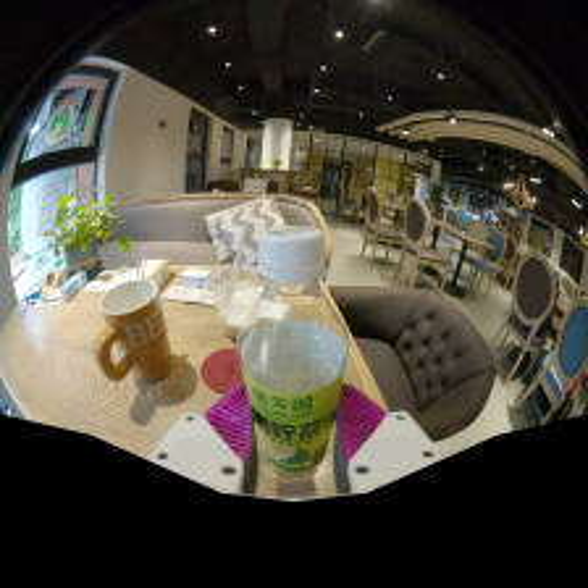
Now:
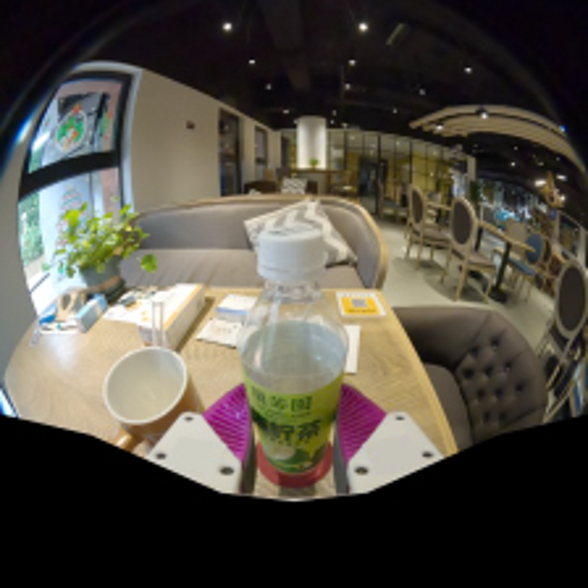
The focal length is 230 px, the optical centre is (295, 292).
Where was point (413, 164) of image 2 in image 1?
[376, 167]
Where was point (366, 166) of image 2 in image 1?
[330, 169]
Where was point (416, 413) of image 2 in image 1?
hidden
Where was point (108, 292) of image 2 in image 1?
[89, 269]
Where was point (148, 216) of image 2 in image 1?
[119, 210]
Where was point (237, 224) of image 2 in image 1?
[198, 218]
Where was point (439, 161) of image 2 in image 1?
[403, 164]
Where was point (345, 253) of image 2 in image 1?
hidden
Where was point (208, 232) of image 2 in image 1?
[172, 226]
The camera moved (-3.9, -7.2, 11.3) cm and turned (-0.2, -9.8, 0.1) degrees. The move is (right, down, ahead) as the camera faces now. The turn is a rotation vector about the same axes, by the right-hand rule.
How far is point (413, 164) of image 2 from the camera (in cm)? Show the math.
In image 1: (376, 167)
Lens distortion: too large to triangulate
Depth by eye ≈ 482.6 cm
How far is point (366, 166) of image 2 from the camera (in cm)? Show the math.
In image 1: (330, 169)
Lens distortion: too large to triangulate
Depth by eye ≈ 516.9 cm
